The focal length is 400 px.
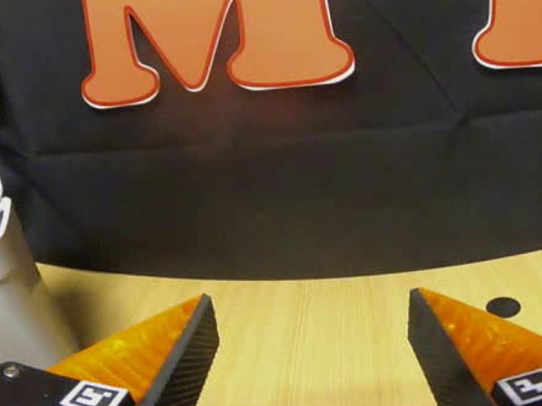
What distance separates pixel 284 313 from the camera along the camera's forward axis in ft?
2.153

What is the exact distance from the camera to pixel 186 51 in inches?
20.47

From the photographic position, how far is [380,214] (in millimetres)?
648

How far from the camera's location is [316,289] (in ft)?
2.325

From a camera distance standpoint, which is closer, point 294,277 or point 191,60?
point 191,60

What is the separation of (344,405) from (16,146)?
753 mm

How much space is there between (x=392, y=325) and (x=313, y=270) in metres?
0.201

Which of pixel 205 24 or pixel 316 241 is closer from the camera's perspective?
pixel 205 24

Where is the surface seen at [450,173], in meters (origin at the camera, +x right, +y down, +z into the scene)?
(0.293, -0.047, 0.592)

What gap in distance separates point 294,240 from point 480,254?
368 millimetres

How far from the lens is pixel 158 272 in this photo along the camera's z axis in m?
0.778

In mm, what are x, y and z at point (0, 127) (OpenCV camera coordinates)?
(-546, -140, 634)

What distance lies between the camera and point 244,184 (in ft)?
2.089

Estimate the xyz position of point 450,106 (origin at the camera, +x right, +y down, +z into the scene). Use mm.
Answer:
(272, -158, 529)

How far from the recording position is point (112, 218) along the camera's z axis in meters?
0.710

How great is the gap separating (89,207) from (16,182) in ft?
0.641

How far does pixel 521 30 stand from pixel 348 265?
1.806 feet

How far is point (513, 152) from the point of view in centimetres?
56.0

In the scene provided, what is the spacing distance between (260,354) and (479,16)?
0.660 meters

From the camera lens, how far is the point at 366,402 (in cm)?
44.8
